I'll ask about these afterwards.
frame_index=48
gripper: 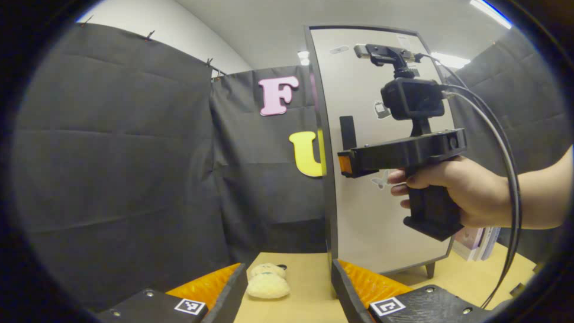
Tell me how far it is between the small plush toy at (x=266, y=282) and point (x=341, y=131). 0.634 meters
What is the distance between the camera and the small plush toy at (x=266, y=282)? 0.560 meters
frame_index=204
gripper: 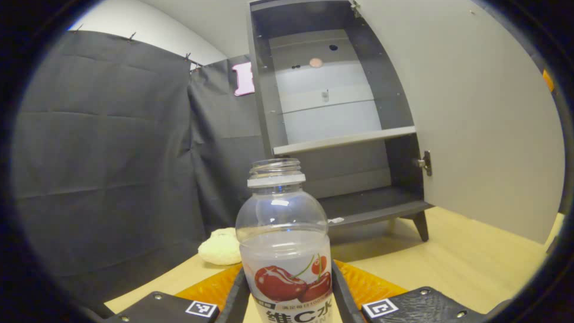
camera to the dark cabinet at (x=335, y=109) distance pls 0.465 meters
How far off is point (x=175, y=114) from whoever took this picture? 0.917 meters
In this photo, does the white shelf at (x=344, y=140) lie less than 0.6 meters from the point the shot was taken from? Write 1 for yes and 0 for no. 1
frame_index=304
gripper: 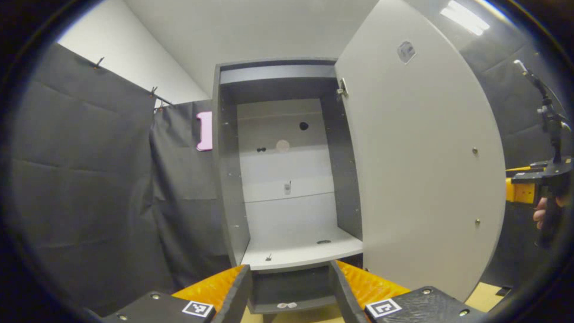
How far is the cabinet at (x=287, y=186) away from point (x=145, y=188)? 0.783 meters
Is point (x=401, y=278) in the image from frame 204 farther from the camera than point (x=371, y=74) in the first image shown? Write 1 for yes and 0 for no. 0
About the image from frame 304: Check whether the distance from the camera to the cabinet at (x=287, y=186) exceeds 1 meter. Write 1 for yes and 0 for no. 0
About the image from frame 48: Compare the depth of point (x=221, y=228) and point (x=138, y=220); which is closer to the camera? Point (x=138, y=220)
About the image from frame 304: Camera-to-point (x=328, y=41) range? 1.722 meters
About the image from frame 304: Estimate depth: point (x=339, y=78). 0.456 meters
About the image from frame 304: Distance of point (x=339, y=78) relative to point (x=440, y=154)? 0.365 meters
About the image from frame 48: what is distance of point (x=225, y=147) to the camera 1.179 meters
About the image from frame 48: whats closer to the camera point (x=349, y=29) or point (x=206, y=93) Point (x=349, y=29)
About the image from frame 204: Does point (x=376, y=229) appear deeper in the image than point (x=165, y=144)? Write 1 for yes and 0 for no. 0
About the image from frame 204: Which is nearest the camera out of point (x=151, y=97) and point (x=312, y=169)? Point (x=312, y=169)
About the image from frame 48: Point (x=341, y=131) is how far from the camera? 0.427 meters
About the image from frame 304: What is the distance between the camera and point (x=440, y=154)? 0.192 meters
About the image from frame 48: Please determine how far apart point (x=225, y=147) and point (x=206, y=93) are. 0.489 meters
